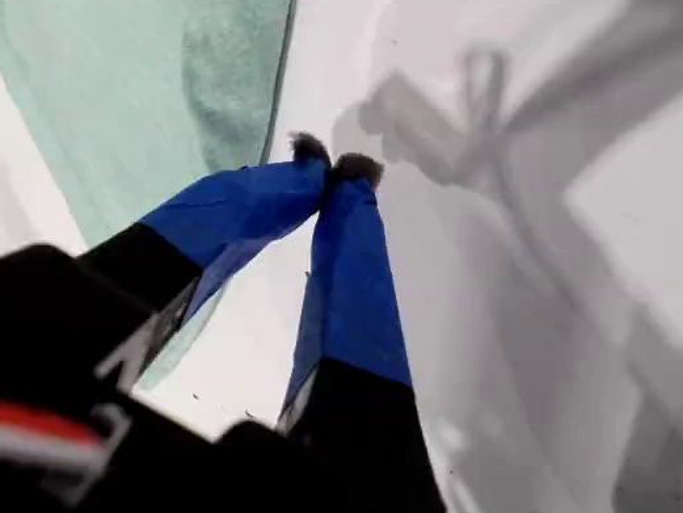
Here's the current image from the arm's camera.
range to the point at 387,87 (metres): 0.18
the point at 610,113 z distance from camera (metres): 0.14
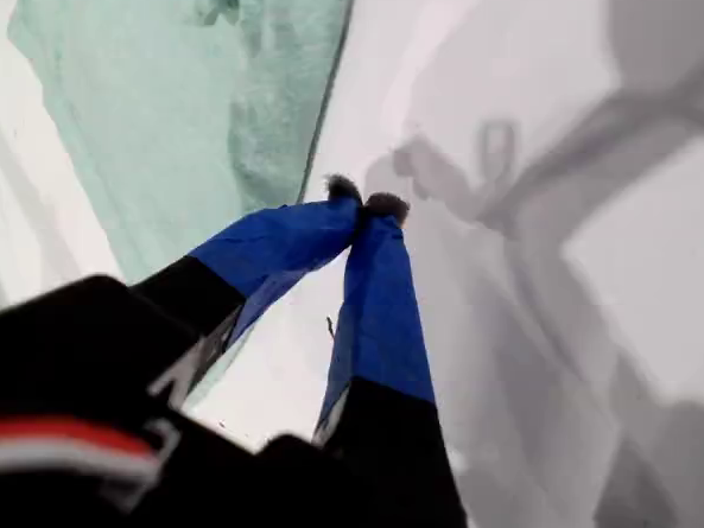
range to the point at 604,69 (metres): 0.14
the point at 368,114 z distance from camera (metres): 0.20
